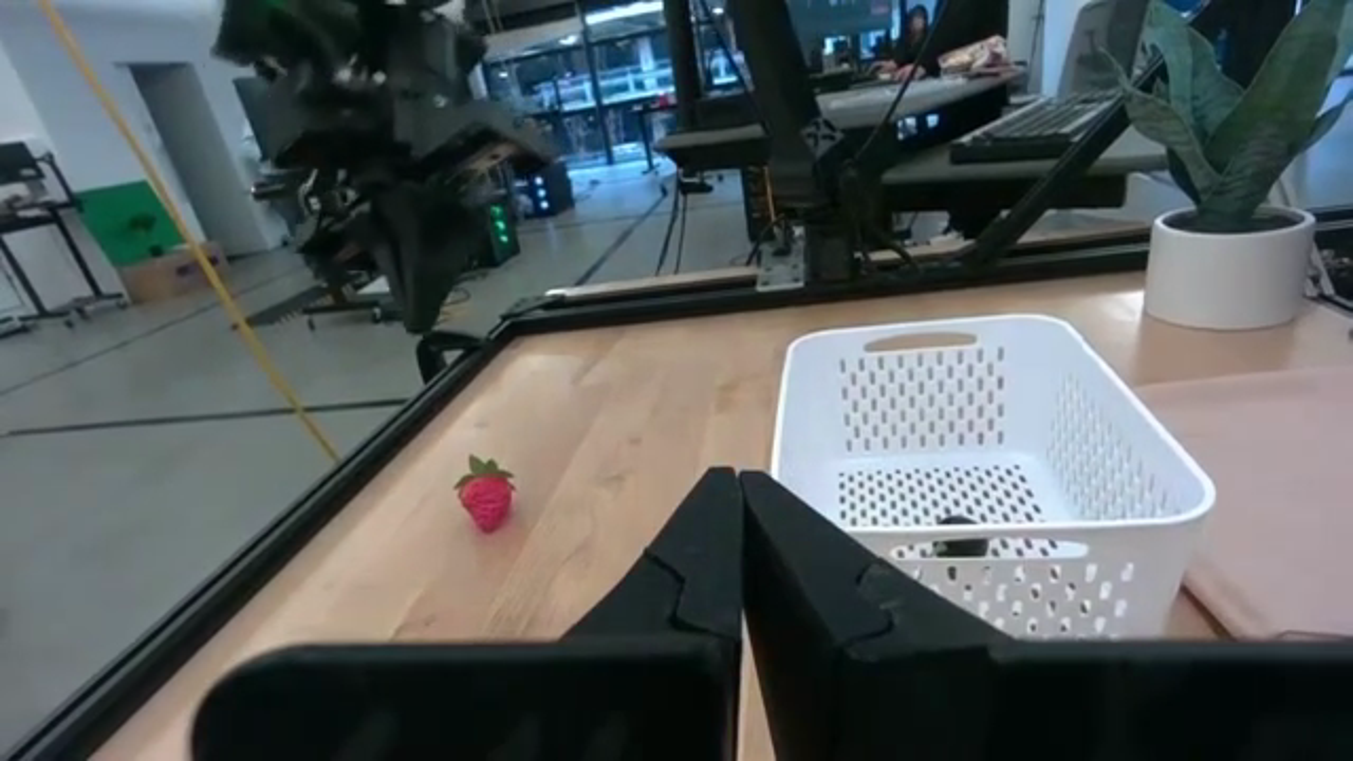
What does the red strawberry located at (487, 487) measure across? 3.5 cm.
